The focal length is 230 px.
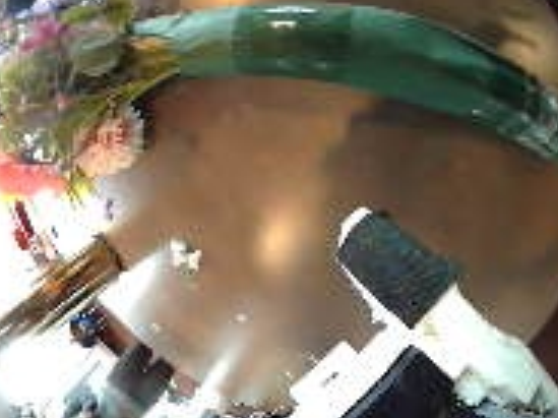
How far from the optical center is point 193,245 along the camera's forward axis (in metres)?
0.231

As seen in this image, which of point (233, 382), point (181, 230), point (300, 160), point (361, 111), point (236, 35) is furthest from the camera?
point (233, 382)

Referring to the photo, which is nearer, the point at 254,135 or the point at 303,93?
the point at 303,93

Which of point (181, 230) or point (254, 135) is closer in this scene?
point (254, 135)

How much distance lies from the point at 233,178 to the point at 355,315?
0.157 metres

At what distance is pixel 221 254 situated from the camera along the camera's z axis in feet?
0.724

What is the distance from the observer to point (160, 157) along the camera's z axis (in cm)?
19.8

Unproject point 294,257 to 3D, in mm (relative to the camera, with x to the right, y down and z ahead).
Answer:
(13, 40, 188)

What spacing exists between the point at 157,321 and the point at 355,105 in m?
0.475

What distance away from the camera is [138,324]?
1.466ft

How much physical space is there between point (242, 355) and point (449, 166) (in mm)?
337

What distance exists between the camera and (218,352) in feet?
1.070

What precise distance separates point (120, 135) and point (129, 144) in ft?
0.047

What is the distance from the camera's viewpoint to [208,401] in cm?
43.1

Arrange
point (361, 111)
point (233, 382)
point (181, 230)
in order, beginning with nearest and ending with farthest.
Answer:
point (361, 111), point (181, 230), point (233, 382)

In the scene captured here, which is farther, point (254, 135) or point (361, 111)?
point (254, 135)

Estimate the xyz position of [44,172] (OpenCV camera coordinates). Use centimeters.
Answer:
(-15.6, -3.2, 10.7)

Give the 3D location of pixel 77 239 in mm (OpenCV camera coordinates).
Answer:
(-426, 51, 376)

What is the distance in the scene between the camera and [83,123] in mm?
125

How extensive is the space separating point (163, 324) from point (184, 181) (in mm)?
335

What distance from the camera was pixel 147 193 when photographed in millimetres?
226

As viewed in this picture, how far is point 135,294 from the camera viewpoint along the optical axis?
364 millimetres

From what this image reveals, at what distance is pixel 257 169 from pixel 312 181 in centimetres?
4.1
